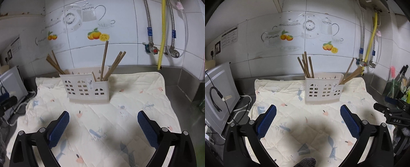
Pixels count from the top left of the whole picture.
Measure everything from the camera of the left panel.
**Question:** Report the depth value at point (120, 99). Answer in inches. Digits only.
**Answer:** 14.9

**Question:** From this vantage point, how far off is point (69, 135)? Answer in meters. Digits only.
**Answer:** 0.243

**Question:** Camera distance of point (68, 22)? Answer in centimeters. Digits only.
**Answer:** 32.6

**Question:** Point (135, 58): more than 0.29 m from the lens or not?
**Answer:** yes

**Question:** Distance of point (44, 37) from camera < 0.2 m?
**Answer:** no

